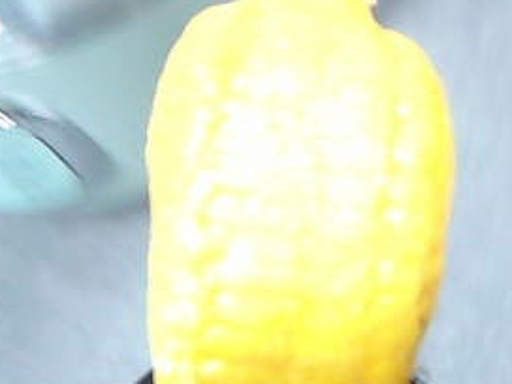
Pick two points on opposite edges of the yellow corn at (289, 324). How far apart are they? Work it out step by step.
Physical span ≈ 3.4 cm
Opposite edges: (148, 324), (423, 325)
Apparent span = √((423 − 148)² + (325 − 324)²) = 275 px
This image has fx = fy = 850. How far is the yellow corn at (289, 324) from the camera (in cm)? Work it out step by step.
Depth = focal length × physical span ÷ apparent span = 850 × 3.4 ÷ 275 = 10.5 cm
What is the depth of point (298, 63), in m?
0.10
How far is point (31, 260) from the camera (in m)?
0.38
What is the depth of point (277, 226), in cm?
9.7
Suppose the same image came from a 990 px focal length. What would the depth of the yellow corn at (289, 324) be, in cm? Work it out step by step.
Depth = focal length × physical span ÷ apparent span = 990 × 3.4 ÷ 275 = 12.2 cm
